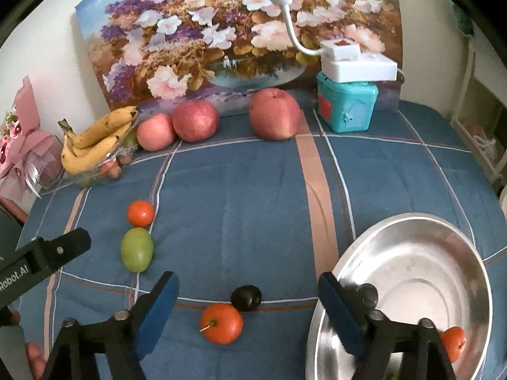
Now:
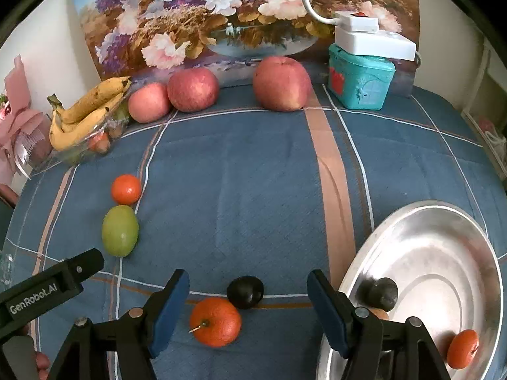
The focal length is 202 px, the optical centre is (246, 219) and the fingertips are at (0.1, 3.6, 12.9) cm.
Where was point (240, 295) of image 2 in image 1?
[241, 300]
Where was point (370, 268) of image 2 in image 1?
[352, 275]
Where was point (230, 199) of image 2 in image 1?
[232, 221]
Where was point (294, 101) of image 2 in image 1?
[286, 131]
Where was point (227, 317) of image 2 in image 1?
[230, 320]
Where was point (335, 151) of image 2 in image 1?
[322, 175]
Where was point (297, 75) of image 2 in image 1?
[288, 107]
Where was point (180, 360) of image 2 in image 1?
[191, 358]
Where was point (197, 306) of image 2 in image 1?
[205, 311]
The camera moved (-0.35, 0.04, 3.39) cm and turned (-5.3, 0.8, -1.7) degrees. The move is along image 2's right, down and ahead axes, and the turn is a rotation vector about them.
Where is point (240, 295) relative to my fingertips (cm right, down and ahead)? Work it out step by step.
Match in image 1: (241, 300)
Lens distortion: small
Corrected for the turn = (241, 300) rotated by (5.3, -0.8, 1.7) degrees = (236, 279)
Parallax in y = 279 − 295 = -16 px
Pixels from centre = 279 − 219 = 60 px
Depth = (focal length × move down − pixels from centre × move ahead) / parallax = (202 × 0.04 − 60 × 3.39) / (-16) = (8.08 − 203.4) / (-16) = -195.32 / (-16) = 12.2 cm
Right of the camera ≈ -0.4 cm
Down from the camera ≈ 4.9 cm
Offset = (right, down, depth) − fingertips = (-0.4, 4.9, 12.2) − (0.1, 3.6, 12.9) = (-0.5, 1.3, -0.7) cm
Would the fingertips close on that exact spot? yes
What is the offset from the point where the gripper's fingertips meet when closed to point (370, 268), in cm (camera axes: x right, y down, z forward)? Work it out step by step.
Match in image 1: (352, 275)
Lens distortion: too large to triangulate
Estimated depth ≈ 12.6 cm
Right of the camera ≈ 9.2 cm
Down from the camera ≈ 3.7 cm
Offset = (right, down, depth) − fingertips = (9.2, 3.7, 12.6) − (0.1, 3.6, 12.9) = (9.1, 0.1, -0.3) cm
Would the fingertips close on that exact spot? no
